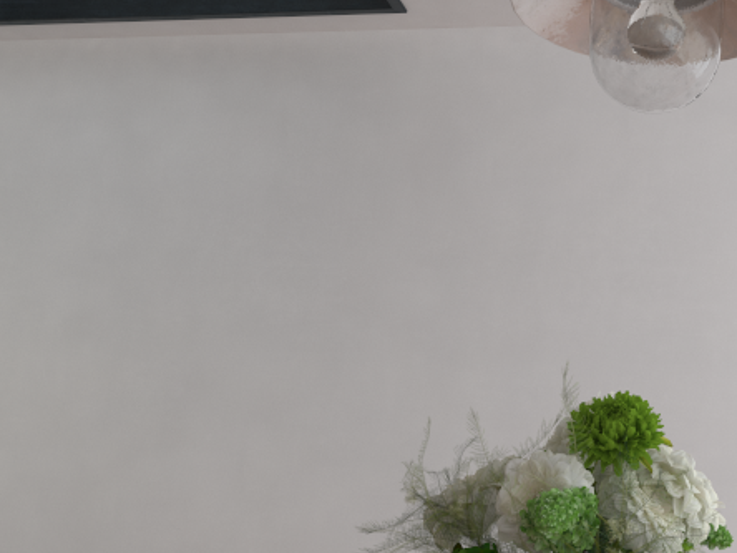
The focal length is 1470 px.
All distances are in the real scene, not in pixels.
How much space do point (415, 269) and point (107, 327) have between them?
2.75 ft

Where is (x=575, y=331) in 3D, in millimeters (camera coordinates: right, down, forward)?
(493, 131, 3481)

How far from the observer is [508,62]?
3.72 metres

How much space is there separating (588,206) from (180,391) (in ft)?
3.70

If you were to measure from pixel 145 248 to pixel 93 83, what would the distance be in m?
0.52

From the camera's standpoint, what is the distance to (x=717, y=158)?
3.48 meters

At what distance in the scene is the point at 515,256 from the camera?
358 cm

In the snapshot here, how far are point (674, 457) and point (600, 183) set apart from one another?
2.35 metres

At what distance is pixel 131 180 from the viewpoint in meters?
3.98

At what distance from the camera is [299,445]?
362 centimetres

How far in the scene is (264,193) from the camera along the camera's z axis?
3842 mm

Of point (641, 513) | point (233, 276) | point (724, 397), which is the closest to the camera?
point (641, 513)

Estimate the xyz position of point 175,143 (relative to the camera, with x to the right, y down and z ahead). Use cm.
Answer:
(-51, -35, 397)

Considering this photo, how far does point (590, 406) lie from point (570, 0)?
2.63 feet

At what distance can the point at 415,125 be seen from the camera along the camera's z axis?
12.3 ft

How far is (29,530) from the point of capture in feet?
12.4

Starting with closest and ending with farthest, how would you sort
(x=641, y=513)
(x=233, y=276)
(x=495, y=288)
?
(x=641, y=513), (x=495, y=288), (x=233, y=276)

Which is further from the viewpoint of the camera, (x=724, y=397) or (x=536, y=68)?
(x=536, y=68)

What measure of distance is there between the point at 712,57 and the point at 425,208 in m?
1.95

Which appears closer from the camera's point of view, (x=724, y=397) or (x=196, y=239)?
(x=724, y=397)

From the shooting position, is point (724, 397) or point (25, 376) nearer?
point (724, 397)

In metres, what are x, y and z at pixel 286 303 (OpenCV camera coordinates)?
(-0.21, 0.07, 3.74)

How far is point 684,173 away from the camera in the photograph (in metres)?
3.50
